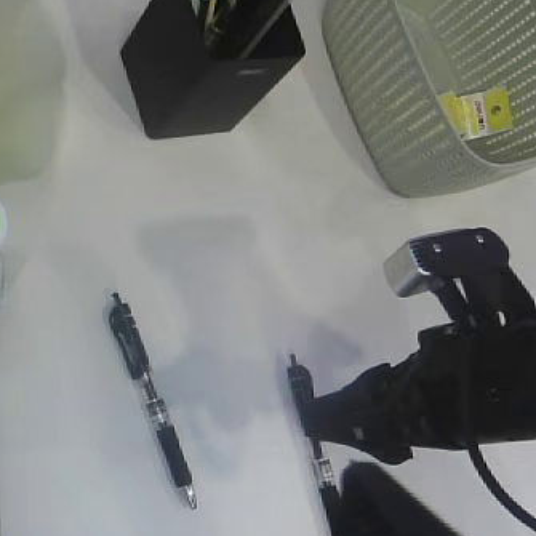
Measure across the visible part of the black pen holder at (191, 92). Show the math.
Real span ≈ 9.9 cm
Edges: (138, 24), (262, 98)
Span in pixels = √((262 - 138)² + (98 - 24)²) = 144 px
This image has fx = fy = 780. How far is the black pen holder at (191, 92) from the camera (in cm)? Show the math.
Depth = focal length × real span / span in pixels = 780 × 9.9 / 144 = 53.6 cm
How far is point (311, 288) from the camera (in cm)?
59.1
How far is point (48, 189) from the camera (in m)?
0.527
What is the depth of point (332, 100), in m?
0.655
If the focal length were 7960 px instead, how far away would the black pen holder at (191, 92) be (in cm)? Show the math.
Depth = focal length × real span / span in pixels = 7960 × 9.9 / 144 = 547.2 cm
